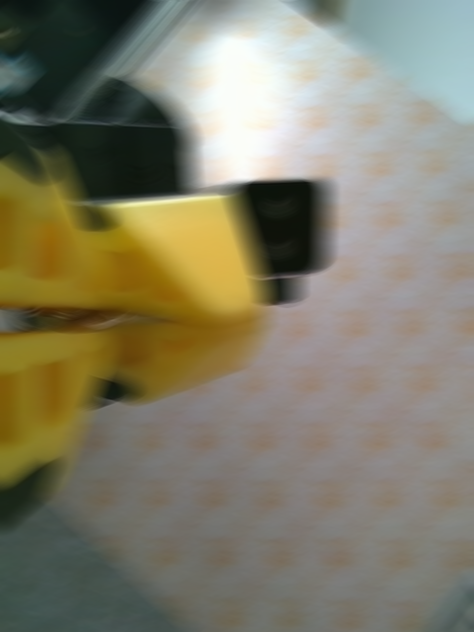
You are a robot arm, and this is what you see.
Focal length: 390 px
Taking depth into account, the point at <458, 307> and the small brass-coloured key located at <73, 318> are 0.69 m apart.
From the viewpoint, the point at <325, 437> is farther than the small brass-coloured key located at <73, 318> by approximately 0.54 m.
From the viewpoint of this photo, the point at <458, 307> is 0.65 m away.
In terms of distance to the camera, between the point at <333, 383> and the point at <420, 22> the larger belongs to the point at <420, 22>.
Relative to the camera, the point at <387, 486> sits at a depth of 0.62 m.
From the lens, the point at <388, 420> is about 0.63 m away.
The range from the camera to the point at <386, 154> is 0.69 m.
